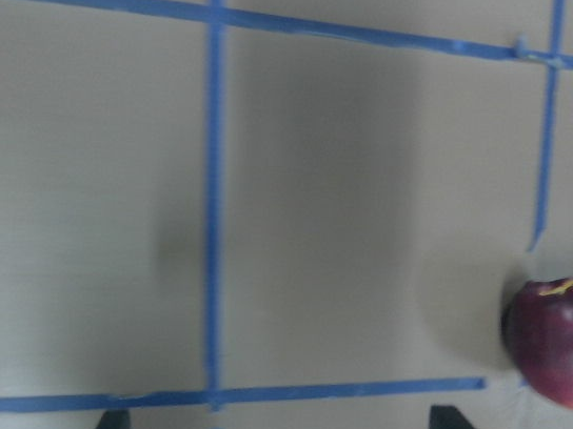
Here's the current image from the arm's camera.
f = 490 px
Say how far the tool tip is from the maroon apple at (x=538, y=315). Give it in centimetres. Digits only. 25.7
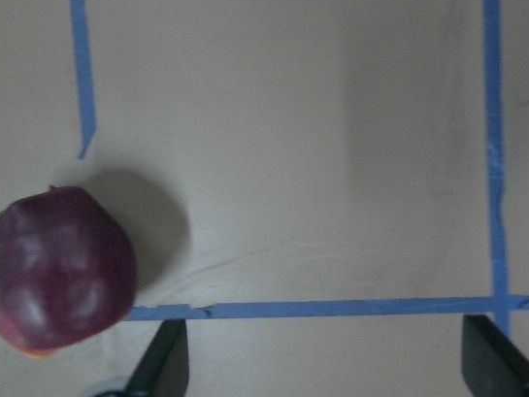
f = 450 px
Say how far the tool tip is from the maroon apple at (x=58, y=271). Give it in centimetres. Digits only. 14.2
